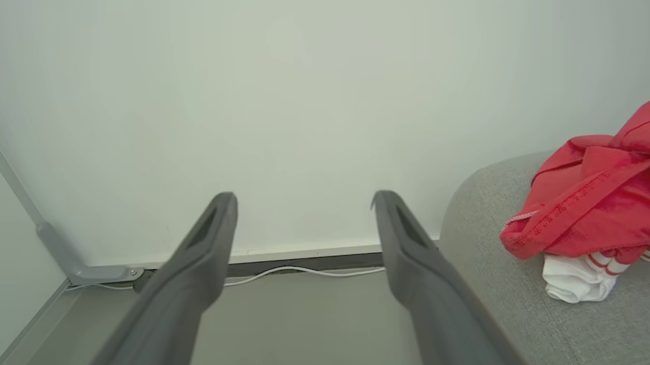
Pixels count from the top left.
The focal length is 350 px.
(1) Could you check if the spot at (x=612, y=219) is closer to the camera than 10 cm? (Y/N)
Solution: N
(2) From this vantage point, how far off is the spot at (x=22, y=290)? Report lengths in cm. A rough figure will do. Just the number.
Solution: 66
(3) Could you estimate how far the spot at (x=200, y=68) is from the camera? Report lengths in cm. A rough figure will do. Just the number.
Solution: 57
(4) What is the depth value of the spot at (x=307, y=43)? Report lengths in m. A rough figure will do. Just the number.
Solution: 0.55
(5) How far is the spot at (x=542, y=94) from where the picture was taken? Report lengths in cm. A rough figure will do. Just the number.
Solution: 58
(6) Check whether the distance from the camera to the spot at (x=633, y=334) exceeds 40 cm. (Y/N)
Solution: N
